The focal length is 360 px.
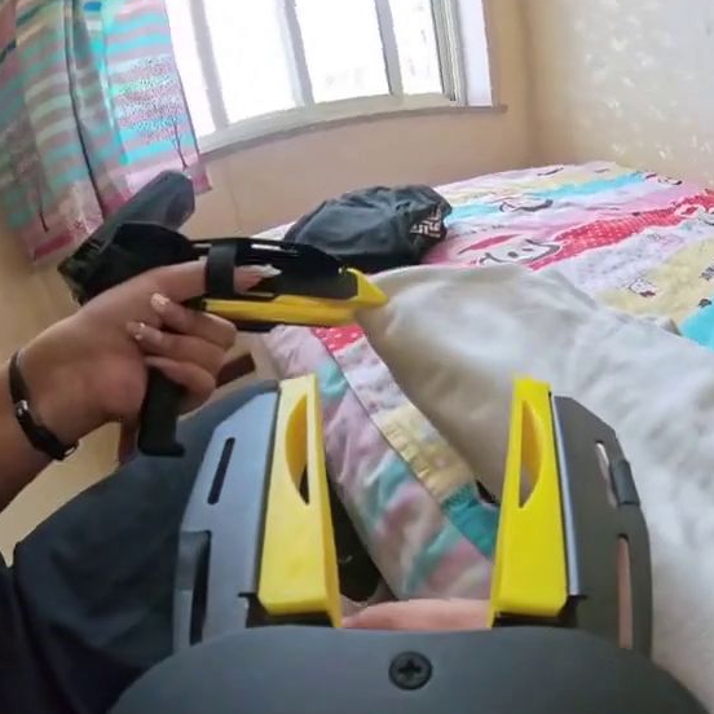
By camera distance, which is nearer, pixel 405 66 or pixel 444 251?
pixel 444 251

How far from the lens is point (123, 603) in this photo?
0.204 m

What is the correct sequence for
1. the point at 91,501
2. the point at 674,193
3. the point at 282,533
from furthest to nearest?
the point at 674,193 → the point at 91,501 → the point at 282,533

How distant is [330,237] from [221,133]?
0.925 meters

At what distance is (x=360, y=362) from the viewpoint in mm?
401

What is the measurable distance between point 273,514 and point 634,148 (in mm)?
1849

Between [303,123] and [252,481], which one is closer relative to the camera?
[252,481]

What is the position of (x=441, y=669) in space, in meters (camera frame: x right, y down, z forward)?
(0.011, 0.044, 0.039)

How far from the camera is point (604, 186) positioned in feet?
3.131

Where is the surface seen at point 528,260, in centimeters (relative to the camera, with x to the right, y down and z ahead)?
(28.4, -16.9, 56.0)

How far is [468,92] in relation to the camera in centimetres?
149.1

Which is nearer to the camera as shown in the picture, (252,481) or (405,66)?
(252,481)

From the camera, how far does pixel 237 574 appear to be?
0.203ft

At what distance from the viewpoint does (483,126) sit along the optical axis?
4.747 ft

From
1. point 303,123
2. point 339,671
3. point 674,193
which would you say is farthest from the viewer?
point 303,123

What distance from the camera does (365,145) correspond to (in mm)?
1303

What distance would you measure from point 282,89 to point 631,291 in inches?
57.86

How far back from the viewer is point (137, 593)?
8.45 inches

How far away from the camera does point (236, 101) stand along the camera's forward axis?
3.971ft

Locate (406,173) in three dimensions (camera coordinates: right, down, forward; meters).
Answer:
(0.187, -0.764, 1.407)

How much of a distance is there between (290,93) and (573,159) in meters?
1.323

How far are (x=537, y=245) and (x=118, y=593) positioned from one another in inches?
29.74

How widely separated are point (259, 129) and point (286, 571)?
1.459 meters
